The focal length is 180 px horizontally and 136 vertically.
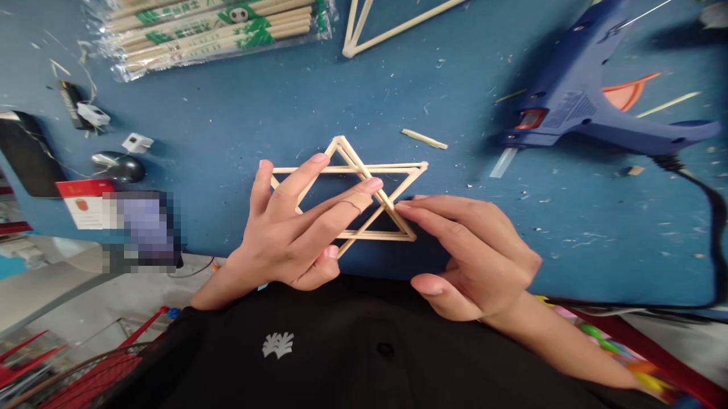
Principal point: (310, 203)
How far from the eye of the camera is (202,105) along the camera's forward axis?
0.194 meters

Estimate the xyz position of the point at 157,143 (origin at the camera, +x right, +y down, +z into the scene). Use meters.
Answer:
(-0.186, -0.097, 0.222)

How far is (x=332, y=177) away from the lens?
0.633 ft

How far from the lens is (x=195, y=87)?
189mm

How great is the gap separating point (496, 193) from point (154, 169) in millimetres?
386

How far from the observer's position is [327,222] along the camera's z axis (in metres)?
0.118

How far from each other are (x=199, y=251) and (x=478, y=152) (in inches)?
14.49

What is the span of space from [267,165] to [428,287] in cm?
16.4

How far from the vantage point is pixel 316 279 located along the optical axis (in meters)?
0.150

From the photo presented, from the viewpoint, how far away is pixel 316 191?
0.664ft

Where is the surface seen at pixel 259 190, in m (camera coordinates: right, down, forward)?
(-0.046, -0.016, 0.161)

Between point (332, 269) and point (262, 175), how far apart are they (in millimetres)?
121

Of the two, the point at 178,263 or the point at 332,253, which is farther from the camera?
the point at 178,263

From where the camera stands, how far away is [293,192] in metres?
0.138

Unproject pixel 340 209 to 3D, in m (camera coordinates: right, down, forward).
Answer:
(0.020, 0.005, 0.122)

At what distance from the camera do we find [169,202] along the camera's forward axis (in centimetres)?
26.9

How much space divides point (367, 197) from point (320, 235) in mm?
50

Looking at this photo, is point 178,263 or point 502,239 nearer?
point 502,239

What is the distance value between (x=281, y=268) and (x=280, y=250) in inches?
1.17

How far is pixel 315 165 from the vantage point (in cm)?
13.8
